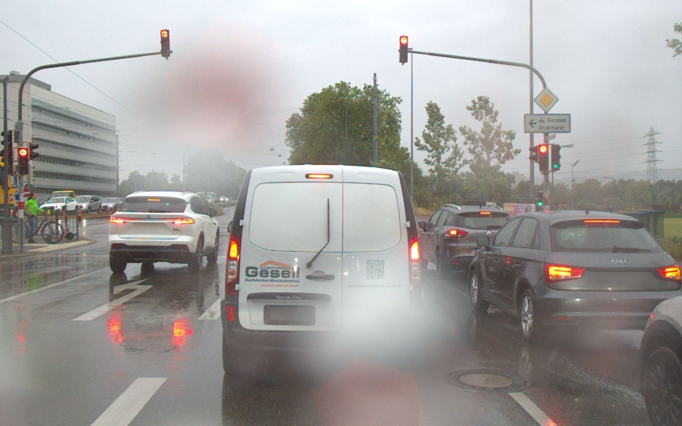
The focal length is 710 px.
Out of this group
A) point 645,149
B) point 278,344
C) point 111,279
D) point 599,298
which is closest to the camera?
point 278,344

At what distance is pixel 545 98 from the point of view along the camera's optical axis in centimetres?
2317

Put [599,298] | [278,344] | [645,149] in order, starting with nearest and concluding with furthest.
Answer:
[278,344], [599,298], [645,149]

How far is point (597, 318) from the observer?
23.7 feet

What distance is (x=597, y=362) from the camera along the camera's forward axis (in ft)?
23.6

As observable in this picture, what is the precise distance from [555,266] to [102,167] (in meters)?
9.66

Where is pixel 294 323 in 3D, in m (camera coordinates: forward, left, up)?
(5.70, 0.38, -0.85)

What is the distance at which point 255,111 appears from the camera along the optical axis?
5.75 meters

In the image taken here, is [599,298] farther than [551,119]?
No

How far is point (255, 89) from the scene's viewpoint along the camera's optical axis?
5709 mm

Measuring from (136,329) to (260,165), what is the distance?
30.7 ft

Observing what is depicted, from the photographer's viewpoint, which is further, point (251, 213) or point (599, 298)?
point (599, 298)

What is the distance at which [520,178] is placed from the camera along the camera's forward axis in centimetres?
2343

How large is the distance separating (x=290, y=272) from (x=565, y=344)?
10.9 feet

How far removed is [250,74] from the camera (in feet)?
19.1

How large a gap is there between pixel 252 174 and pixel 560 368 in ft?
12.4

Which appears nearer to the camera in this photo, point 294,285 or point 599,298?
point 294,285

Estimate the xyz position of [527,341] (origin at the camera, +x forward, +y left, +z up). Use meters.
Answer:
(7.78, -2.04, -1.34)

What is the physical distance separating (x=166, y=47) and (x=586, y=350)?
1837 centimetres

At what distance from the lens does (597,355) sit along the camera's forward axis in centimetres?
728

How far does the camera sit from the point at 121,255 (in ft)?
46.2

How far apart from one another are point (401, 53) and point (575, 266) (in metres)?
16.4

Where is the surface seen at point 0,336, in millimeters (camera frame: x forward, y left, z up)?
(22203, 10670, -3689)
